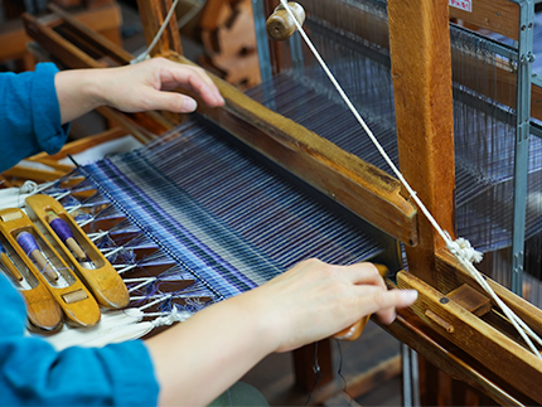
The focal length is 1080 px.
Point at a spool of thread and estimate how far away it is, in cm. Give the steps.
Position in the image: (68, 238)
Edges: (48, 211), (90, 267)
Span in the image = √((90 − 48)² + (267 − 211)²) = 70 px
Physical span ≈ 8.0 cm
Depth = focal length × physical span ÷ span in the image = 1080 × 8.0 ÷ 70 = 123.4 cm
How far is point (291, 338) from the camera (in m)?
0.974
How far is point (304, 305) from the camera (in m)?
0.980
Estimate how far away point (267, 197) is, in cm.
127.8
